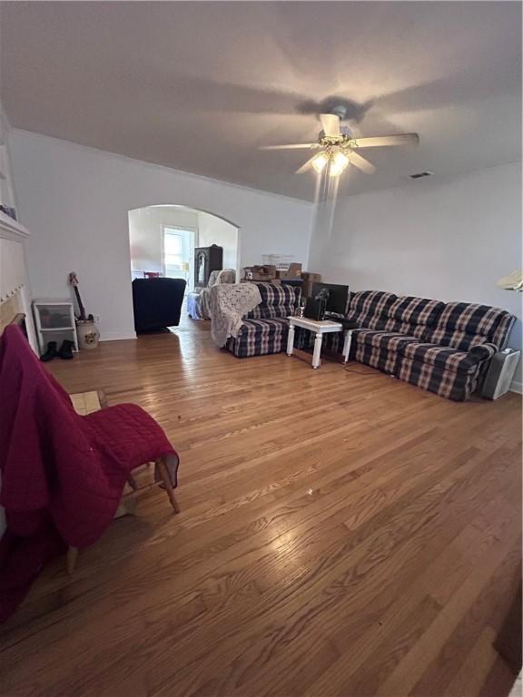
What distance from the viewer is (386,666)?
0.96m

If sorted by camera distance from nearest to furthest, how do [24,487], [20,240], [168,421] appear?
[24,487]
[168,421]
[20,240]

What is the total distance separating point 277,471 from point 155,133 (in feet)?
11.4

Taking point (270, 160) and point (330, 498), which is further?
point (270, 160)

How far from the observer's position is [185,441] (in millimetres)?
2041

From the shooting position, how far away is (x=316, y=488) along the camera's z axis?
1694 millimetres

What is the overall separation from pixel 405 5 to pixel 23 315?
2912 millimetres

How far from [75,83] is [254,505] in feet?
10.8

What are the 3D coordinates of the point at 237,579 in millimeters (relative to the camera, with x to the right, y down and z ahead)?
(-103, 986, 1188)

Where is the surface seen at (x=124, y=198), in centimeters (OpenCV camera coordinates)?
(-192, -211, 391)

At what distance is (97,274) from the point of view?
3.97m

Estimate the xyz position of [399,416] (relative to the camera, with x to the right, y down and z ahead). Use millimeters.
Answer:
(1292, 631, 2596)

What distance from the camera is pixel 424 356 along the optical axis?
3.22 meters

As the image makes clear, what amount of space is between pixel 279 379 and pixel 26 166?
3913 millimetres

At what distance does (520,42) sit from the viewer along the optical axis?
154cm

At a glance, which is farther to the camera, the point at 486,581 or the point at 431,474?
the point at 431,474

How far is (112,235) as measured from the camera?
3.95m

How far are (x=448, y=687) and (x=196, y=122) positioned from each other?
389 centimetres

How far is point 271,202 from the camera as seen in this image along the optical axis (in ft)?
17.4

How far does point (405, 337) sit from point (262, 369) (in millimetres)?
1967

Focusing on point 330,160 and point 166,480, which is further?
point 330,160

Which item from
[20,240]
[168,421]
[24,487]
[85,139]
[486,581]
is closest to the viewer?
[24,487]

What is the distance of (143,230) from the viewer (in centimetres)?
774
